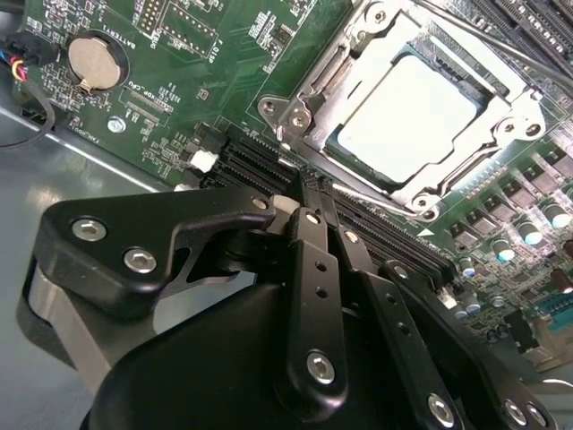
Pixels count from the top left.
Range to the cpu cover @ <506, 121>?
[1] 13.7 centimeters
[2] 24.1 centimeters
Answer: [1]
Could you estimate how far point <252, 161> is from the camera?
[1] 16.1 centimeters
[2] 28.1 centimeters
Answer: [1]
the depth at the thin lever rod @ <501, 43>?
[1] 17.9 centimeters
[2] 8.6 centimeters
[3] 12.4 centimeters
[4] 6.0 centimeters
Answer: [3]
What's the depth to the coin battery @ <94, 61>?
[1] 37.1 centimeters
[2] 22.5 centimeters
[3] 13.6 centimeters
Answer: [3]
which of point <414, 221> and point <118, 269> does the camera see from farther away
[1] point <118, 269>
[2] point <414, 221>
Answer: [2]
